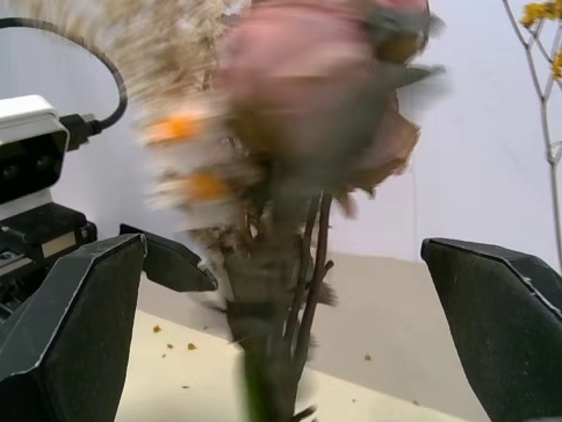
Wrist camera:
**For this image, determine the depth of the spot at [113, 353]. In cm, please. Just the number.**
7.9

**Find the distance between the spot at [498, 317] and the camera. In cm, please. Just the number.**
8.1

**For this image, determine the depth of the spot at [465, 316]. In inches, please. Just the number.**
3.6

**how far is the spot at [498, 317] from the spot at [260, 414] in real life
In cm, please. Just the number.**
9.2

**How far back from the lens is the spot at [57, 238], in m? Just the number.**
0.221

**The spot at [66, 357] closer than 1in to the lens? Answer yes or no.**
no

